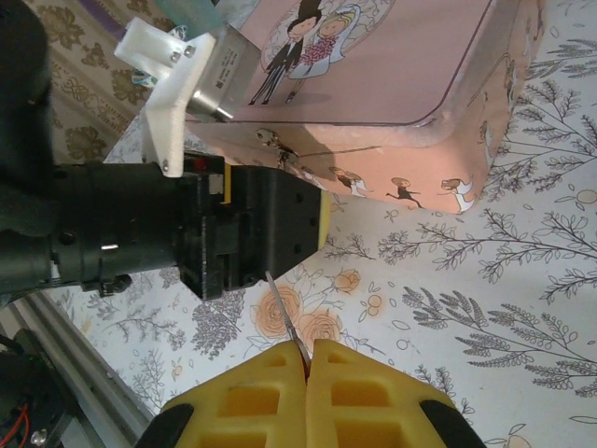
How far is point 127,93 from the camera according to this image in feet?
2.32

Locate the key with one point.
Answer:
[288,322]

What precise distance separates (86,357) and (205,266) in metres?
0.29

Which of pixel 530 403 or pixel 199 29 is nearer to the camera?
pixel 530 403

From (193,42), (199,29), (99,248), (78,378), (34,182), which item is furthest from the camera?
(199,29)

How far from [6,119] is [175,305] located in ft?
0.88

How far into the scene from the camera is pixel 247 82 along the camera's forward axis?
0.610 ft

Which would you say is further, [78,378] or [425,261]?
[78,378]

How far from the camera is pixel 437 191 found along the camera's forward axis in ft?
0.70

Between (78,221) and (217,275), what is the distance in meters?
0.06

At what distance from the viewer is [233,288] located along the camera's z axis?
183 mm

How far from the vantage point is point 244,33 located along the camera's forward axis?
13.27 inches

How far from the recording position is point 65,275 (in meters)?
0.15

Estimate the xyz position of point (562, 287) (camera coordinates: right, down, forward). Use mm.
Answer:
(131, 32, 181)

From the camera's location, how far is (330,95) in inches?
8.59

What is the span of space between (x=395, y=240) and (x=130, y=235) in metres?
0.16

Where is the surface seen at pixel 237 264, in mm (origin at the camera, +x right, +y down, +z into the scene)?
(-32, 20, 181)

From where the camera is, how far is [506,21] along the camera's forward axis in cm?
19.6
